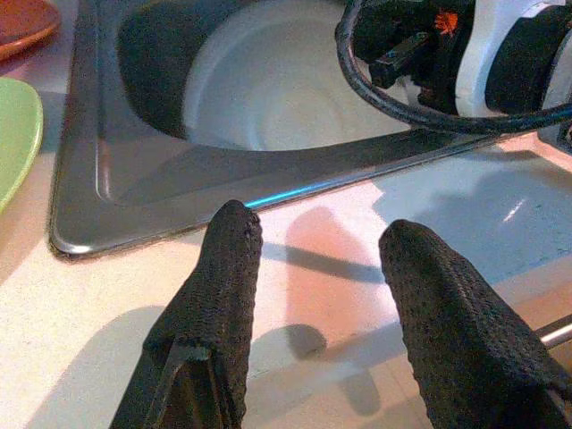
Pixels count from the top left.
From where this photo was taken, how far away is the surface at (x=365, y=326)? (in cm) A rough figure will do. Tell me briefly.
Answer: The surface at (x=365, y=326) appears at a camera distance of 13 cm.
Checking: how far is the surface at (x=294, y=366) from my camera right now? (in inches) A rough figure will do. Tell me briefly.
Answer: Measured from the camera, the surface at (x=294, y=366) is 5 in away.
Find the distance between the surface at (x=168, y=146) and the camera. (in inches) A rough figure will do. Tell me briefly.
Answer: The distance from the camera to the surface at (x=168, y=146) is 8 in.
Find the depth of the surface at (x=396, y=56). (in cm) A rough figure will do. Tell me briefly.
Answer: The range from the camera to the surface at (x=396, y=56) is 15 cm.
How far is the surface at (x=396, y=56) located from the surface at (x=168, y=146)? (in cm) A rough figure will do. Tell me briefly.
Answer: Measured point to point, the surface at (x=396, y=56) and the surface at (x=168, y=146) are 12 cm apart.
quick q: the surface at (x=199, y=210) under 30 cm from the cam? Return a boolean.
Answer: True
